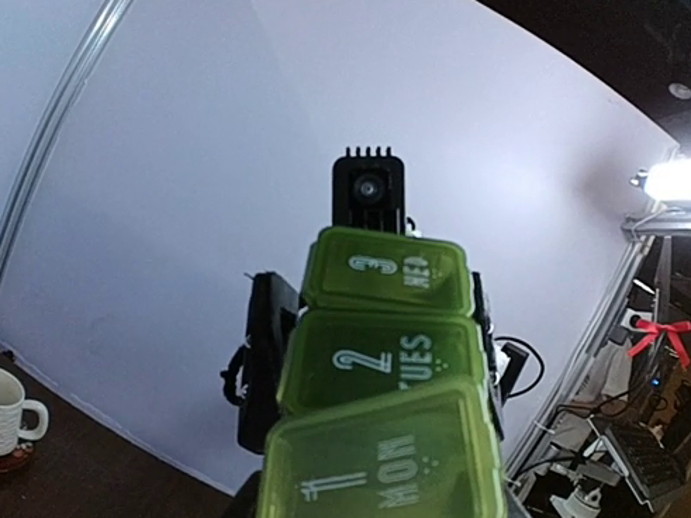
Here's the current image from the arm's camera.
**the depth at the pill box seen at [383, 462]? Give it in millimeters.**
65 millimeters

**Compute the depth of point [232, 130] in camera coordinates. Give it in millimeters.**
745 millimeters

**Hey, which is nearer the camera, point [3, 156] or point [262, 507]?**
point [262, 507]

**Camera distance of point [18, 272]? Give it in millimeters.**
762 millimeters

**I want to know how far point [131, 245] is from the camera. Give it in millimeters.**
758 millimeters

